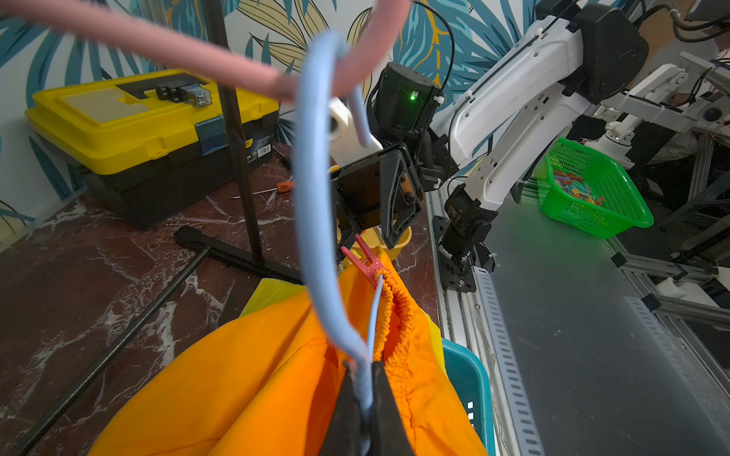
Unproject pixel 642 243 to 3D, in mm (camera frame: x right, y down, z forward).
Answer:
(827, 45, 756)

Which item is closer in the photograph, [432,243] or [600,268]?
[432,243]

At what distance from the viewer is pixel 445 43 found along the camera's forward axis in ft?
1.934

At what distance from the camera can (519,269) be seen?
1.928ft

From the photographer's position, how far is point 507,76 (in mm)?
318

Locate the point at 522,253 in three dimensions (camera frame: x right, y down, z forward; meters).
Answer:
(0.392, 0.061, 0.630)

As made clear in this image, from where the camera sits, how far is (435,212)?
67.4 centimetres

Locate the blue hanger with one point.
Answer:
(311,198)

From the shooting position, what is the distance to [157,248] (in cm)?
44.4

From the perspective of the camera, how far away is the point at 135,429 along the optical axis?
175mm

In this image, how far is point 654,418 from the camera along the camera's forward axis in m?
0.417

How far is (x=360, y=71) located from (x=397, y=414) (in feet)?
0.270

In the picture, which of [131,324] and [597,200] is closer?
[131,324]

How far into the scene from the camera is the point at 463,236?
1.686 feet

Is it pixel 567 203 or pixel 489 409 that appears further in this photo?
pixel 567 203

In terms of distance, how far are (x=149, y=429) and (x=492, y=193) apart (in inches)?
19.97

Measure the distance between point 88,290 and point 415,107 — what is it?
1.711 feet

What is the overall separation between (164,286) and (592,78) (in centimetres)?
66.1
